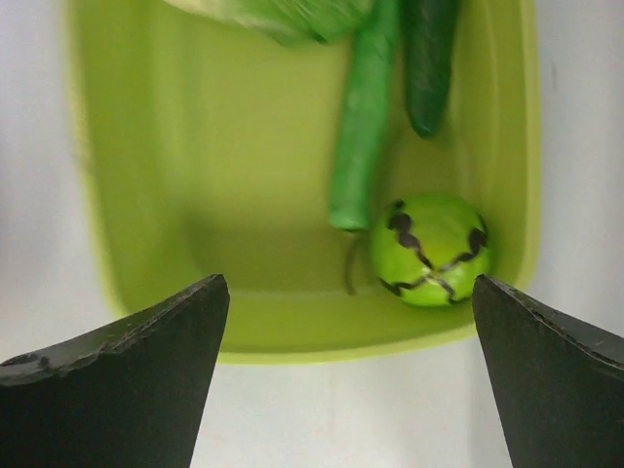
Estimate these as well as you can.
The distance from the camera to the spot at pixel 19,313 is 372 mm.
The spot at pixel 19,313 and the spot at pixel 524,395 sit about 403 mm from each other.
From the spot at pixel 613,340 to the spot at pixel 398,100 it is 264 mm.
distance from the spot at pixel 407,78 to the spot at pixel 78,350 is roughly 277 mm
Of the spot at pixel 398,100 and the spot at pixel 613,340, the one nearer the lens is the spot at pixel 613,340.
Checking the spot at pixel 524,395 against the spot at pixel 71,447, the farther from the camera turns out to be the spot at pixel 524,395.
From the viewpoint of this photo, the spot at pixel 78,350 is 85 mm away.
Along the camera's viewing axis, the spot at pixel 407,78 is 298 mm out.
